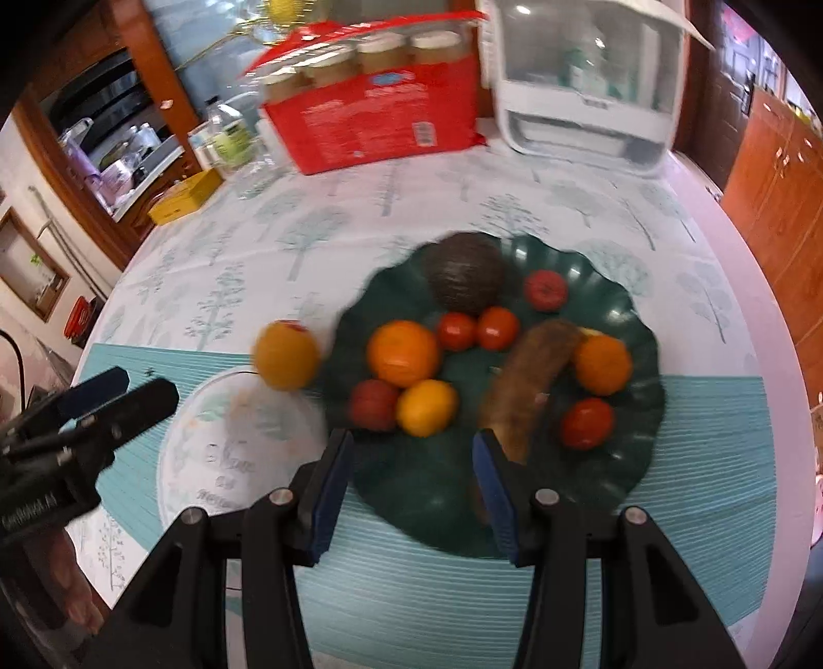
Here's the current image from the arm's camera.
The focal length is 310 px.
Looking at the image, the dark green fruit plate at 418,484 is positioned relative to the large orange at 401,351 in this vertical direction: down.
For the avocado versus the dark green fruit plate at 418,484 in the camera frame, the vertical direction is up.
